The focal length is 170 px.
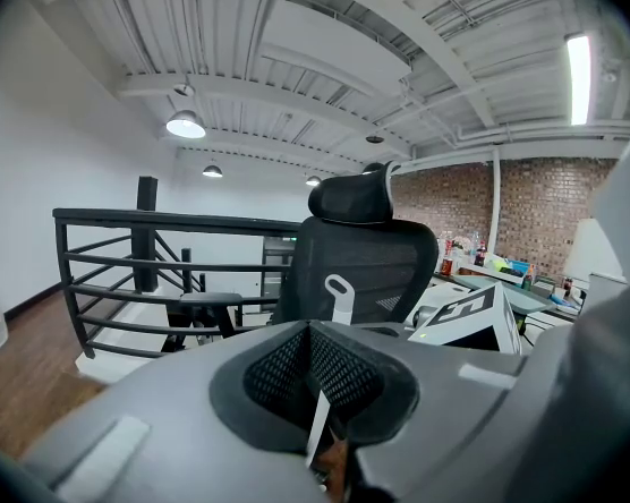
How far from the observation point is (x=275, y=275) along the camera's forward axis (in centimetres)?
553.3

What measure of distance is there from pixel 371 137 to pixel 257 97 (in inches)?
73.39

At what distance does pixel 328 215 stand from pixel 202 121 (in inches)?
87.83

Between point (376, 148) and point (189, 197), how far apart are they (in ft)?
17.555

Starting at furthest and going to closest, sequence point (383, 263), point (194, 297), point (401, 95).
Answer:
point (401, 95) > point (194, 297) > point (383, 263)

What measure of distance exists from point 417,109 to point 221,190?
508.5cm

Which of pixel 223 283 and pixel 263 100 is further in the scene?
pixel 223 283

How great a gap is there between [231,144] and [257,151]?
1.140 metres

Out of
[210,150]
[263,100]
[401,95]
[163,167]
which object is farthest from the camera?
[210,150]

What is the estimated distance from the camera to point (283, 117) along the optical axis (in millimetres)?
2805

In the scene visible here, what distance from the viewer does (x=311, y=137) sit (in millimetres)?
3646

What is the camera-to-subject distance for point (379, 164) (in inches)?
104.87

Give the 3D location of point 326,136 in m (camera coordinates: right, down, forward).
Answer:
(0.304, -2.682, 3.522)

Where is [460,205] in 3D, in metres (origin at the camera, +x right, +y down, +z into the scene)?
(2.696, -0.807, 2.586)

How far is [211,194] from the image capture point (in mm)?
4411

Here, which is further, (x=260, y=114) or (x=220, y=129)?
(x=220, y=129)

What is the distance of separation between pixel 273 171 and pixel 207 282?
12.948 feet

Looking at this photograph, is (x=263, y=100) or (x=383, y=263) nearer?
(x=383, y=263)

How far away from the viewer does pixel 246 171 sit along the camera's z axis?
15.644 ft

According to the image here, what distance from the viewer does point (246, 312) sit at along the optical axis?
483.8 cm

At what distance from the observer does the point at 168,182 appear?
3533 mm

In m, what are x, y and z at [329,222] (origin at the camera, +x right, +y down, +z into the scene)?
(0.047, -0.095, 0.558)

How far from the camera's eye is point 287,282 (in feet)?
2.134
